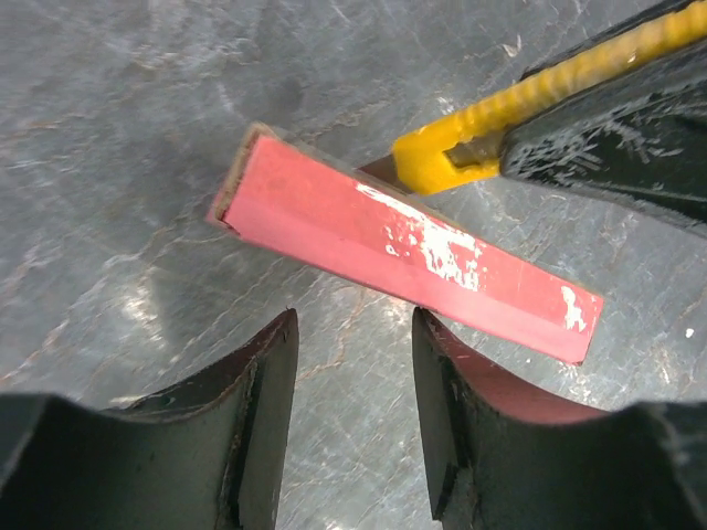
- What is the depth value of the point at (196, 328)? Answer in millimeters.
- 180 mm
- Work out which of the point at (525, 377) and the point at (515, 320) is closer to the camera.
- The point at (515, 320)
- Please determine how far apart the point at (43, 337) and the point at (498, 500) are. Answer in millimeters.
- 170 mm
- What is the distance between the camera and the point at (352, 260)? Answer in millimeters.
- 112 mm
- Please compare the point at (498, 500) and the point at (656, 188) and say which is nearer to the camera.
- The point at (498, 500)
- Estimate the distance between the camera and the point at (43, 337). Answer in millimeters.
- 161 mm
